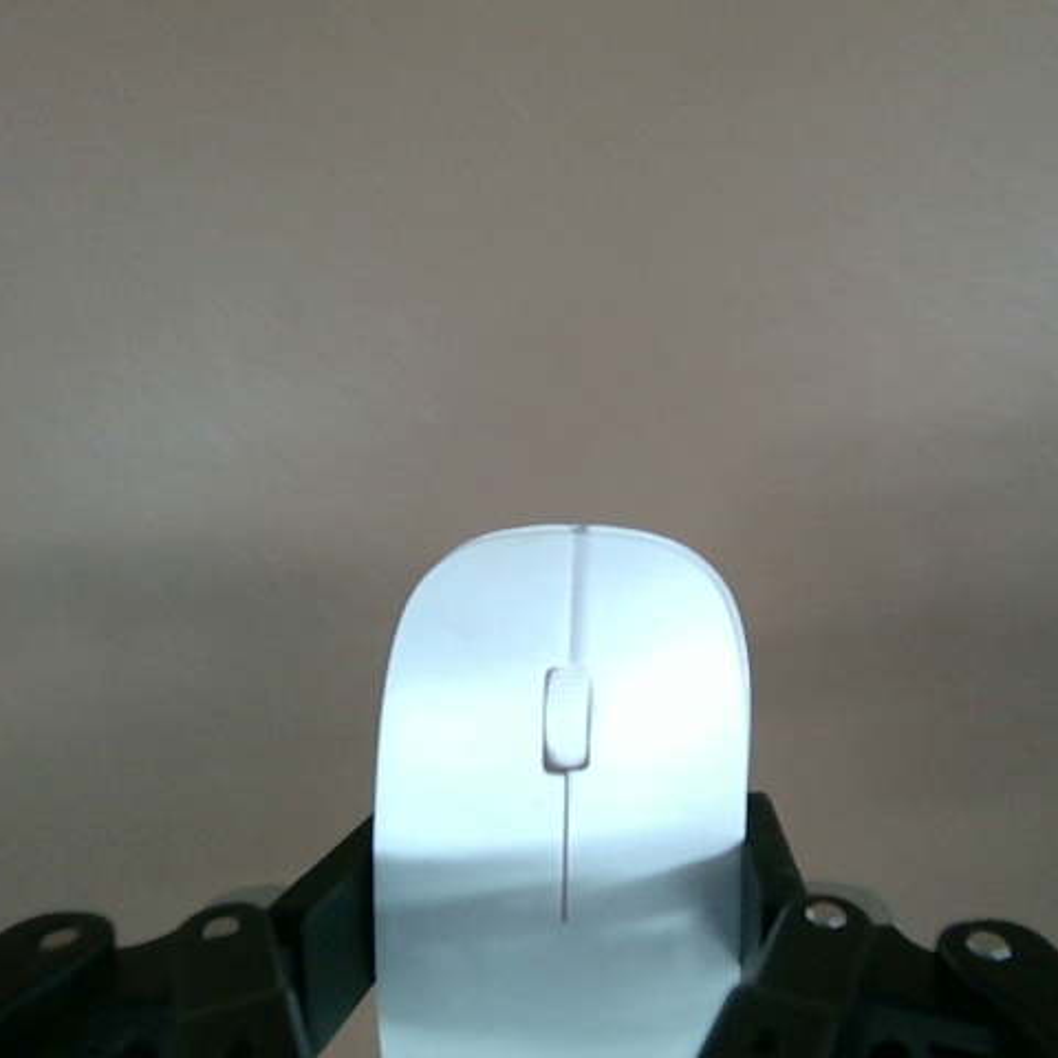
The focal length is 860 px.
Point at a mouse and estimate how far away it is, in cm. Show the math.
Pixel: (565, 726)
Endpoints: (375, 791), (746, 791)
Apparent size = 746 - 375 = 371 px
True size ≈ 5.3 cm
Depth = focal length × true size / apparent size = 860 × 5.3 / 371 = 12.3 cm
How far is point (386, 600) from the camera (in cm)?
30.9
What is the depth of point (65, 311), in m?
0.300
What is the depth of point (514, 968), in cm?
12.2
